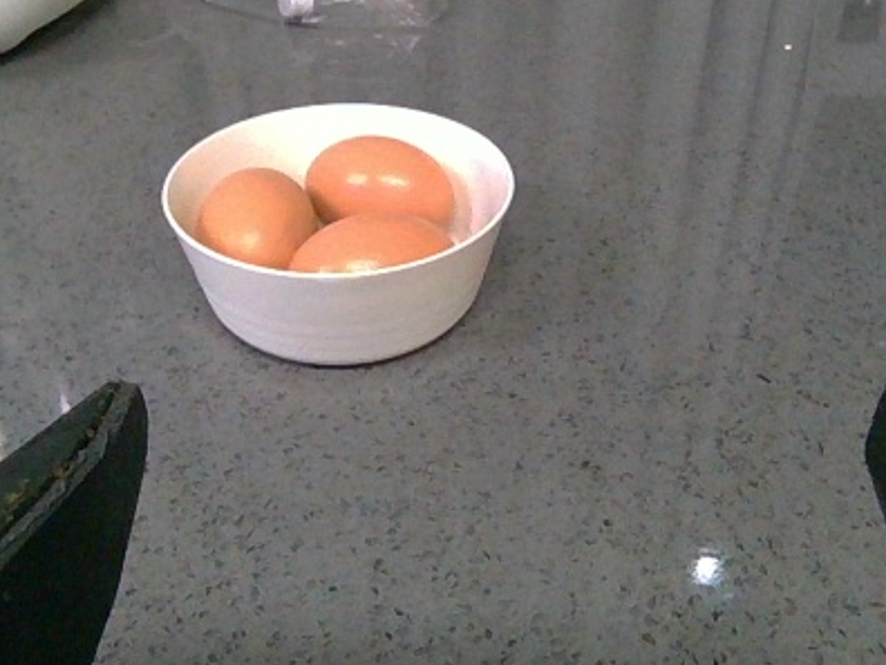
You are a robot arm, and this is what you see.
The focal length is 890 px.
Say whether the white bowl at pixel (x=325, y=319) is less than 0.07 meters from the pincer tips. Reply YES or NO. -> NO
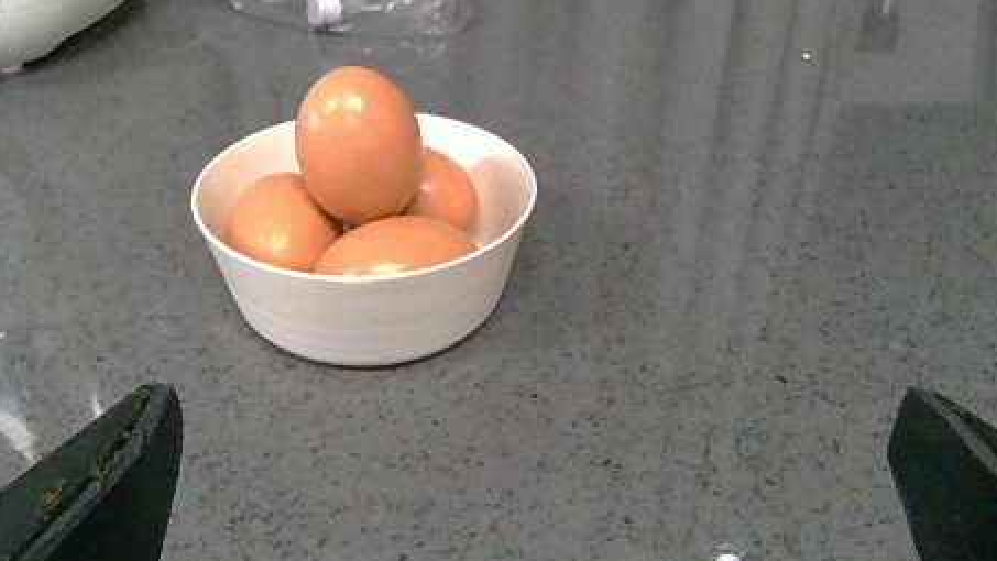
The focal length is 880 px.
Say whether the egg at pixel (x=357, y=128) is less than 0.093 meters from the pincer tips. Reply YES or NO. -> NO
